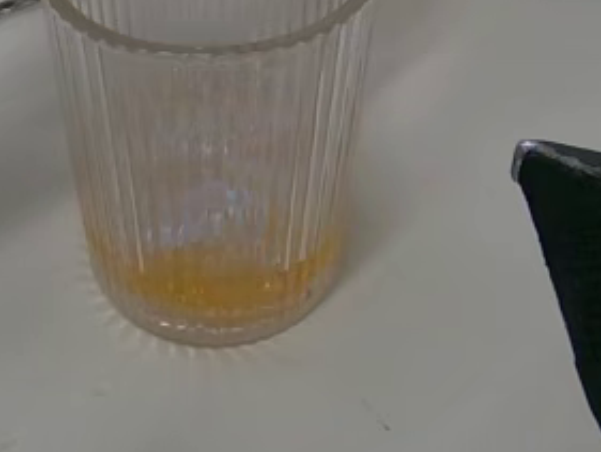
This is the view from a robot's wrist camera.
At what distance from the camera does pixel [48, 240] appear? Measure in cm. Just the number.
23
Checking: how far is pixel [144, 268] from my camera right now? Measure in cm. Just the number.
19
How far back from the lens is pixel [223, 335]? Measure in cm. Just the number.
21
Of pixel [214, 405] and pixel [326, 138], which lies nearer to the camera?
pixel [326, 138]
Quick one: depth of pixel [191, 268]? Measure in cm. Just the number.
19
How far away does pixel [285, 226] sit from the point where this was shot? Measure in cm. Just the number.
19
